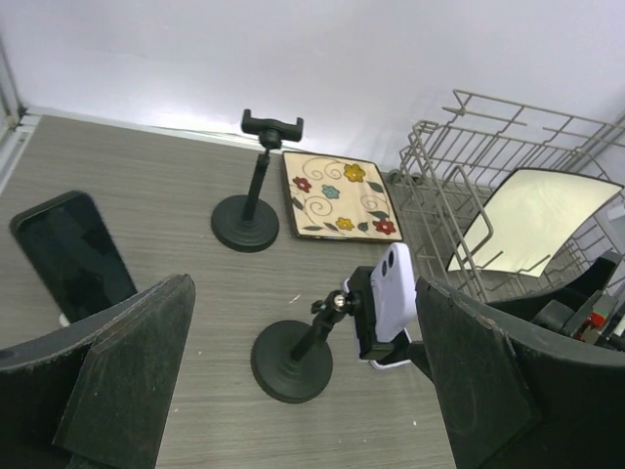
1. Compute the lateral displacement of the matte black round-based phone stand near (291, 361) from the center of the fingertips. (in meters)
Left: 0.024m
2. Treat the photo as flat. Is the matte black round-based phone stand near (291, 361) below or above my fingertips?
Below
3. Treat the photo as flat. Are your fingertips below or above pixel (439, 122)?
Below
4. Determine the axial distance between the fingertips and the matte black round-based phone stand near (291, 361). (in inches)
4.5in
